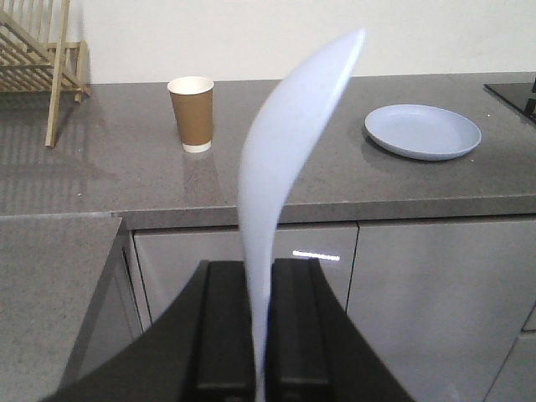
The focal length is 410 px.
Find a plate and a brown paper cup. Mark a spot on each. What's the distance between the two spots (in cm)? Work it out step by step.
Plate: at (417, 131), depth ≈ 87.7 cm
Brown paper cup: at (188, 115), depth ≈ 76.5 cm
Difference across the image ≈ 46.4 cm
Depth difference = 87.7 − 76.5 = 11.2 cm
Total distance = √(difference across the image² + depth difference²) = √(46.4² + 11.2²) = 47.7 cm
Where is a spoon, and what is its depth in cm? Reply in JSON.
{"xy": [291, 121], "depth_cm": 10.2}
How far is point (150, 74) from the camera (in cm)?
115.1
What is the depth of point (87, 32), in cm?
107.7
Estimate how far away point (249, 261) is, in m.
0.106
